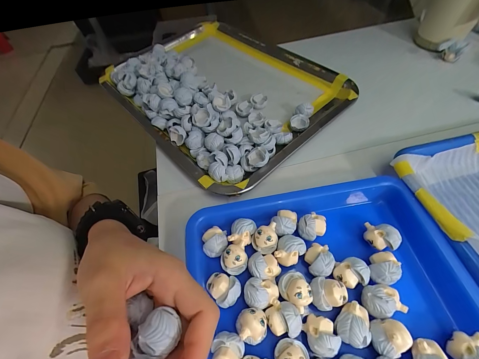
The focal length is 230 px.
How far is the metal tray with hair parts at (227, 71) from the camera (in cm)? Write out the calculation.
Edge pixels: (165, 41), (280, 164)
Real span ≈ 26.0 cm
Span in the image = sqrt((280 - 165)^2 + (164 - 41)^2) = 168 px
Depth = focal length * real span / span in the image = 230 * 26.0 / 168 = 35.6 cm
